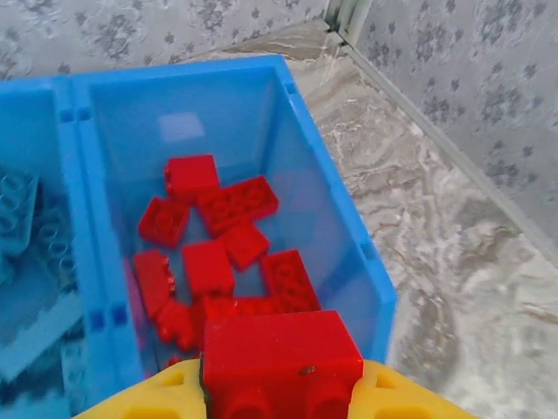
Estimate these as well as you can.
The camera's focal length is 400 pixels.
Input: Starting at the small red lego at (165,220) and applying the offset to the blue lego at (2,224) twice, on which side of the blue lego at (2,224) do you land, left or right?
Output: left
Input: If a tool must reach the small red lego at (165,220) from the side facing the blue lego at (2,224), is that left or right, from the camera's view?
Output: left
